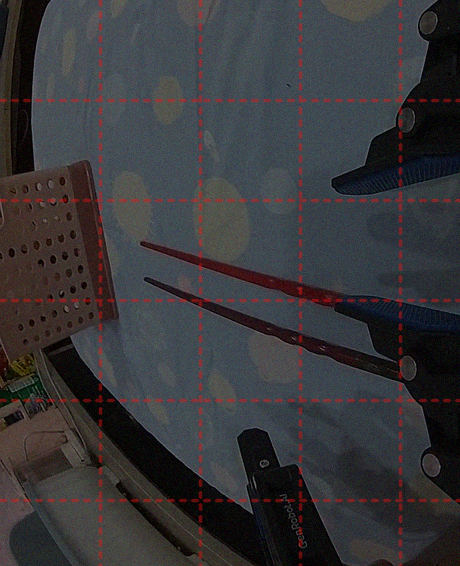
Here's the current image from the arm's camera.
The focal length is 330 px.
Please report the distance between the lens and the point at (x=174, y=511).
About 37.6 cm.
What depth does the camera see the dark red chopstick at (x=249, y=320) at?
About 21.6 cm.
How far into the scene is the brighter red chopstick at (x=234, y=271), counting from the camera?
About 21.0 cm.
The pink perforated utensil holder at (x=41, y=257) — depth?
About 29.7 cm.
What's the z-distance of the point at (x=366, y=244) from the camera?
About 14.4 cm.
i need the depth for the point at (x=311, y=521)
About 9.9 cm.
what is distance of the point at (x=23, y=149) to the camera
About 66.5 cm.
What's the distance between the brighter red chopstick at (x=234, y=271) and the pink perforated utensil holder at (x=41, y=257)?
About 21.2 cm.
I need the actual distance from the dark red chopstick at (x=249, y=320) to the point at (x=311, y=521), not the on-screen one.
About 13.5 cm.
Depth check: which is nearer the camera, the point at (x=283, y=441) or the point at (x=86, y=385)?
The point at (x=283, y=441).
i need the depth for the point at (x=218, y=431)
About 30.5 cm.
